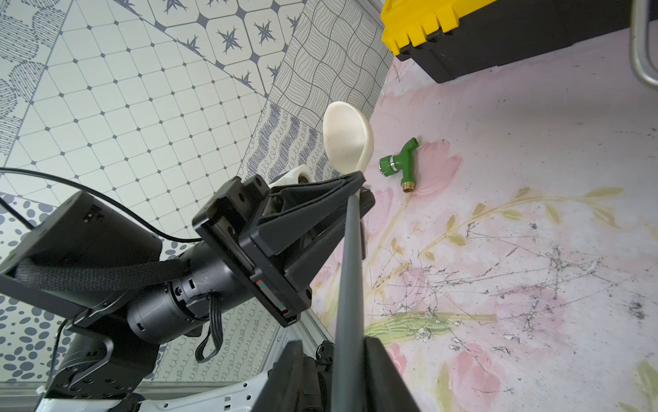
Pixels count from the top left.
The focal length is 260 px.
Question: Of the point at (70, 18) and the point at (506, 183), is the latter farther from the camera?
a: No b: Yes
Answer: a: No

Question: What's the depth of the point at (559, 248) in this frame?
a: 291 mm b: 542 mm c: 84 mm d: 156 mm
Answer: a: 291 mm

Question: Is it the case that the point at (235, 32) is closer to the camera than the point at (65, 101)?
a: No b: Yes
Answer: a: No

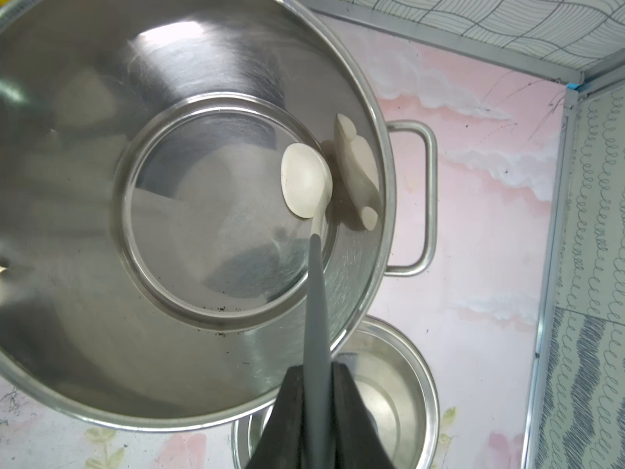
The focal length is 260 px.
Question: Of the point at (426, 166) and the point at (179, 324), is the latter farther from the camera?
a: No b: Yes
Answer: b: Yes

Question: What's the depth of the point at (537, 238) in this frame?
a: 651 mm b: 128 mm c: 220 mm d: 378 mm
Answer: d: 378 mm

Question: Is it the case that the point at (361, 344) is closer to the camera than the point at (371, 93)?
a: No b: Yes
Answer: a: No

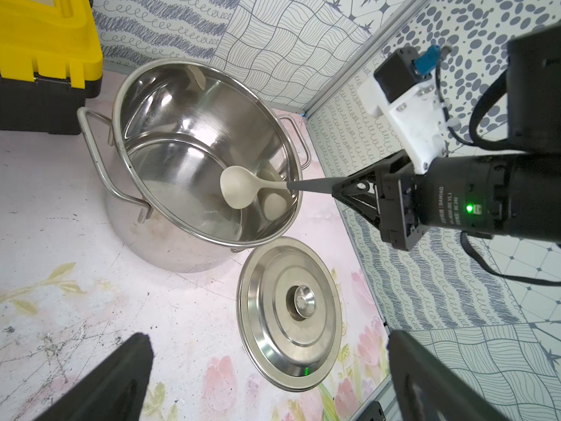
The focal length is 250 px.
Question: Of the point at (414, 372) and the point at (258, 90), is the latter farther from the camera?
a: Yes b: No
Answer: a: Yes

Question: What's the depth of the point at (395, 114) in this frame?
a: 564 mm b: 210 mm c: 344 mm d: 128 mm
Answer: b: 210 mm

Question: Is it the case that the point at (141, 392) is closer to the camera than the point at (486, 210)?
a: Yes b: No
Answer: a: Yes

